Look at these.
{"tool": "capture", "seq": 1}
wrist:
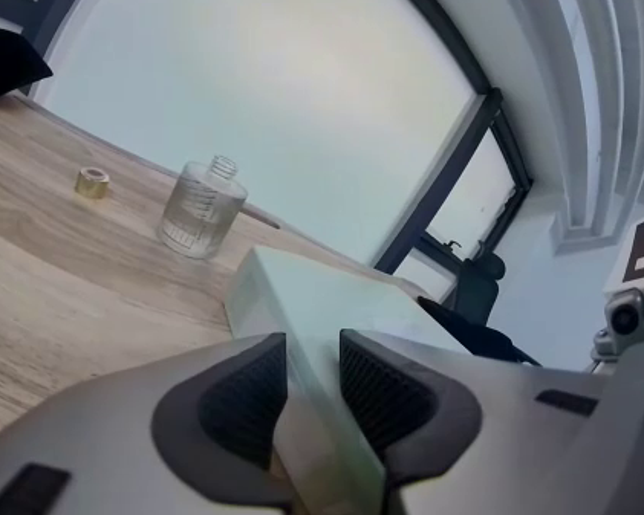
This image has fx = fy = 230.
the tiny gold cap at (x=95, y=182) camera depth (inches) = 6.0
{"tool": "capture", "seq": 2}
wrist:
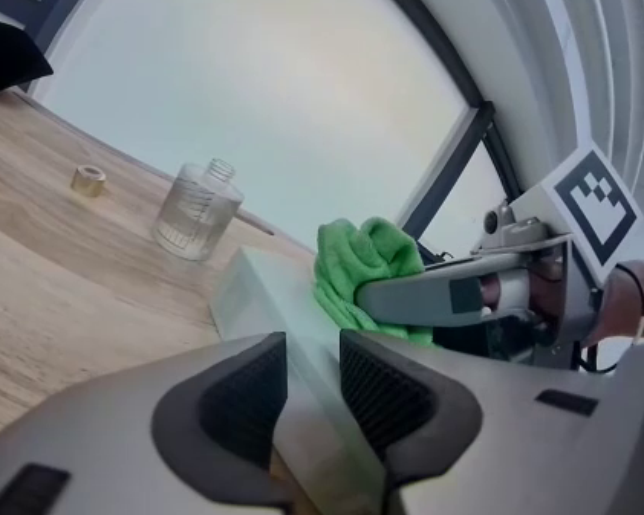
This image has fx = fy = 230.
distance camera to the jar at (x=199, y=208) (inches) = 7.0
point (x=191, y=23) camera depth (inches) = 16.5
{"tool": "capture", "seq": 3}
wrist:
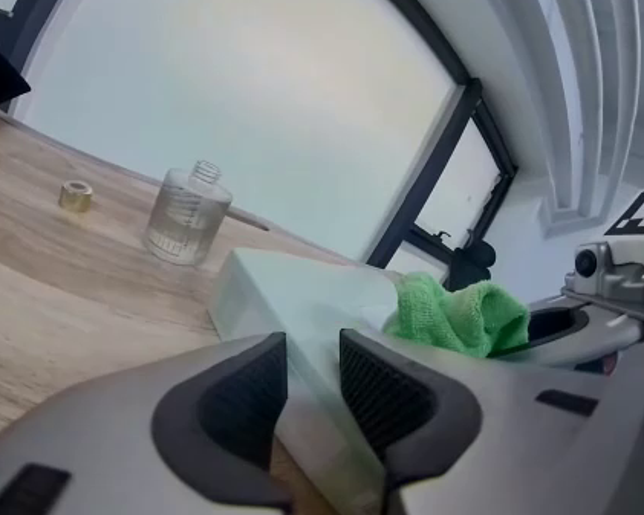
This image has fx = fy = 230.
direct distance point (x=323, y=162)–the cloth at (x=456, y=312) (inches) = 32.8
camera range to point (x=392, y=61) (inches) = 28.2
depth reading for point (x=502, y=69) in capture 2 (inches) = 25.2
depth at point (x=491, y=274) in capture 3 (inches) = 57.7
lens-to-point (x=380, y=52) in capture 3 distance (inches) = 26.8
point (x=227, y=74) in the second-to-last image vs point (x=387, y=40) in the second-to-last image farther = point (x=387, y=40) in the second-to-last image
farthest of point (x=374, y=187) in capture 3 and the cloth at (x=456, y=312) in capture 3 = point (x=374, y=187) in capture 3
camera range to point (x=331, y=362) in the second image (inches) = 4.7
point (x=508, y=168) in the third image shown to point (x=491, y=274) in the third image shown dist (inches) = 29.8
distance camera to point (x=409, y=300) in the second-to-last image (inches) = 5.3
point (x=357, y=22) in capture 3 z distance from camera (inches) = 23.1
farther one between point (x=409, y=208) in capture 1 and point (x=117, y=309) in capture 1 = point (x=409, y=208) in capture 1
